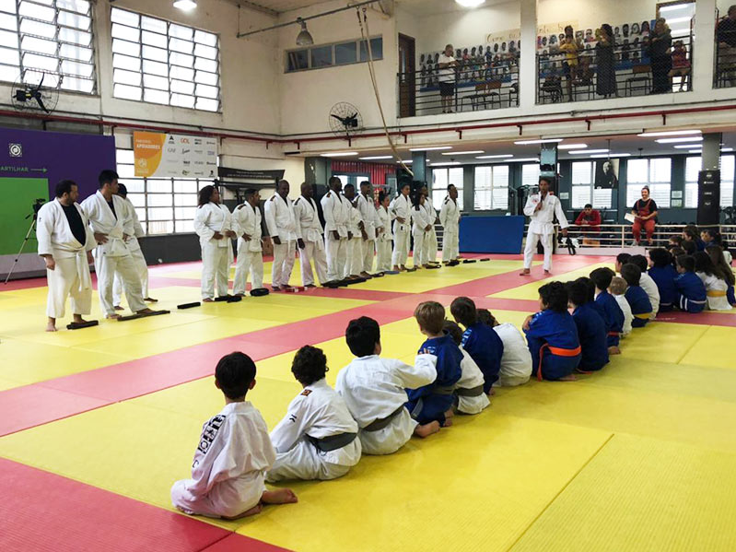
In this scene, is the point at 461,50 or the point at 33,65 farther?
the point at 461,50

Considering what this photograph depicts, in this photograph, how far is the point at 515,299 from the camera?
9608 mm

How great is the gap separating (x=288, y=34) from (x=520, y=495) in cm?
1951

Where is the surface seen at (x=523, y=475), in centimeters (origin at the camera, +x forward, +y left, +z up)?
(347, -83, -106)

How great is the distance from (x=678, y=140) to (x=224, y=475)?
61.9 ft

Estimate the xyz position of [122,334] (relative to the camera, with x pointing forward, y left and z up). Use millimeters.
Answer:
(7526, 2839, -683)

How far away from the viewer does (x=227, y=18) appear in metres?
18.7

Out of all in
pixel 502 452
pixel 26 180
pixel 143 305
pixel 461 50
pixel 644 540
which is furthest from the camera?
pixel 461 50

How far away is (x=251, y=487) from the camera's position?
3.05 meters

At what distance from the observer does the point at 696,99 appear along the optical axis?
48.7 feet

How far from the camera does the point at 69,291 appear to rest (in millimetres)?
7940

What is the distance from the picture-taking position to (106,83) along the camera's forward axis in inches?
607

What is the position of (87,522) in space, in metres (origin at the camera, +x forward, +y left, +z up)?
(3.01, 1.30, -1.15)

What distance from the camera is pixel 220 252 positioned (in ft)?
32.9

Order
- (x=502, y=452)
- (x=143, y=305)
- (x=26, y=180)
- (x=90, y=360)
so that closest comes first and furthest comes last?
(x=502, y=452) < (x=90, y=360) < (x=143, y=305) < (x=26, y=180)

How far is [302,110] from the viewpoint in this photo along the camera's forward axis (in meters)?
20.3

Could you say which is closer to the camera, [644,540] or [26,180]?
[644,540]

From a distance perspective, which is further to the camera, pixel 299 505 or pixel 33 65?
pixel 33 65

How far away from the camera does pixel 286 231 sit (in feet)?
35.1

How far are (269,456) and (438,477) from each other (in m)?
0.93

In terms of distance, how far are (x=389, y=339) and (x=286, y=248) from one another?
4.43 meters

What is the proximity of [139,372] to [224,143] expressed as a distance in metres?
13.8

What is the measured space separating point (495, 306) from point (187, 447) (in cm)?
587
